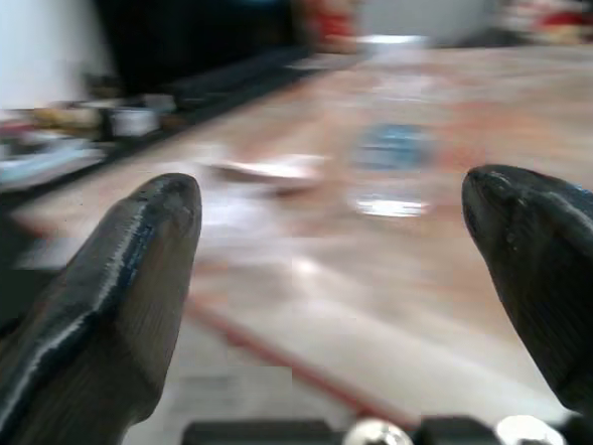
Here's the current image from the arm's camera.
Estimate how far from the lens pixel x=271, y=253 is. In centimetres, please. Roughly 30.3 cm.
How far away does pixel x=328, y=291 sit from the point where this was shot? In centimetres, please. It's 26.1 cm away.
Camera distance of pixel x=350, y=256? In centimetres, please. 29.0 cm or so.
